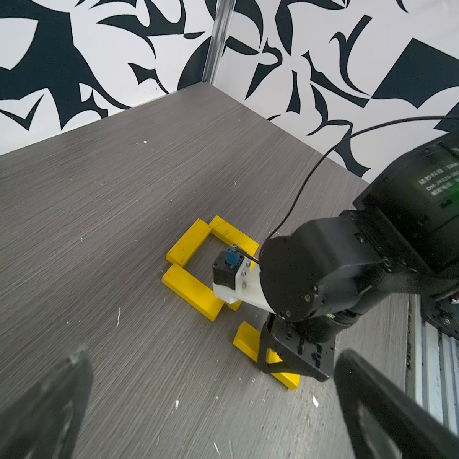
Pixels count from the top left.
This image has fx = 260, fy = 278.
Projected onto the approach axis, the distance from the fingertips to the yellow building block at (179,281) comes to 22.3 centimeters.
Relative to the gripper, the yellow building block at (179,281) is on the left.
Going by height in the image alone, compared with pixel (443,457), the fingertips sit higher.
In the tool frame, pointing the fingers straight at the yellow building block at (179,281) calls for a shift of 3.8 centimeters to the left and 14.3 centimeters down.
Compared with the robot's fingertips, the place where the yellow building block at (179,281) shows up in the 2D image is higher.
